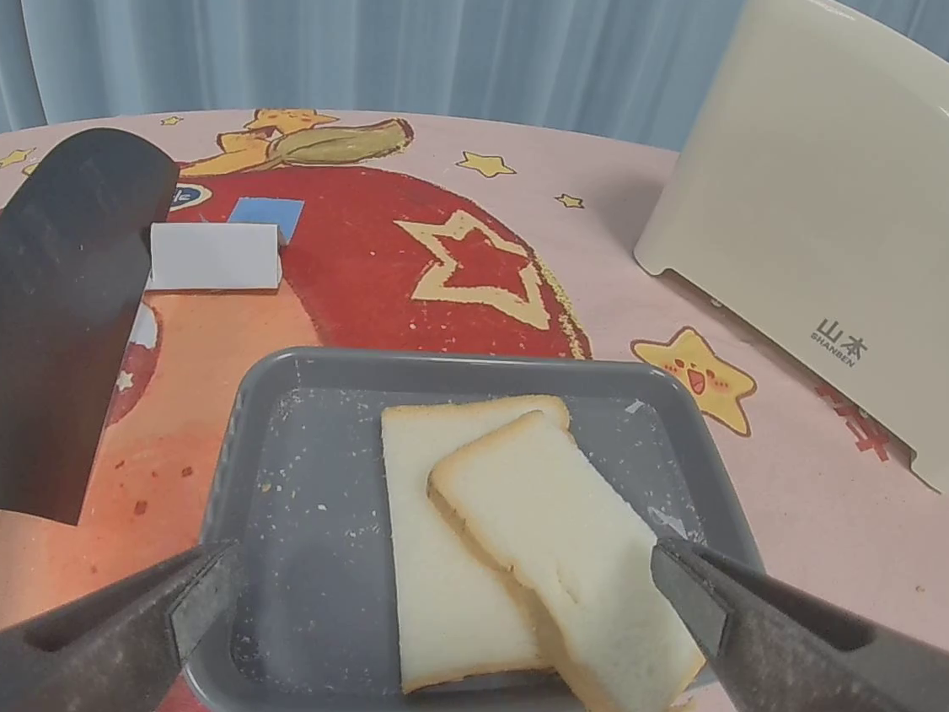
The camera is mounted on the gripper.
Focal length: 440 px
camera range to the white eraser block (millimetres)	166
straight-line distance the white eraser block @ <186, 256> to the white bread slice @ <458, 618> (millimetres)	163
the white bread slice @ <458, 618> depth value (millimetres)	92
